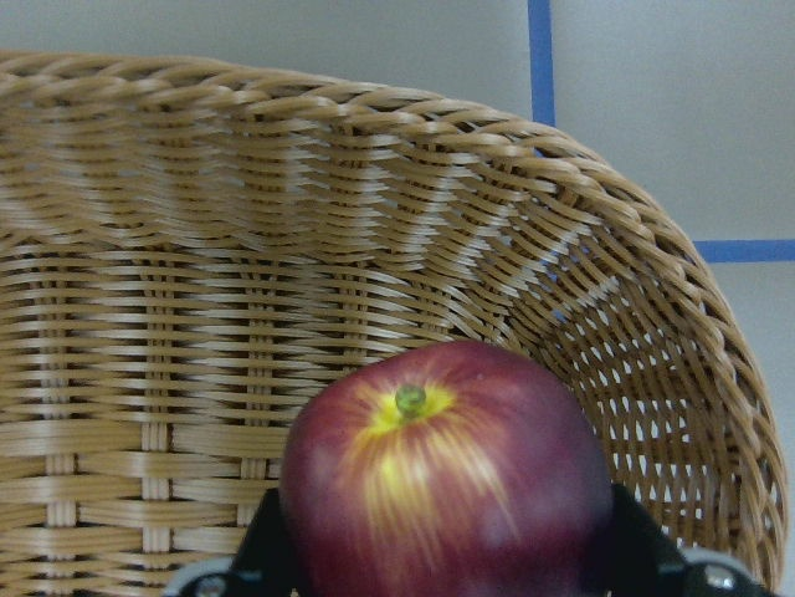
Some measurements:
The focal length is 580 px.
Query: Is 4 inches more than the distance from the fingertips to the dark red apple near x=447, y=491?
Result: Yes.
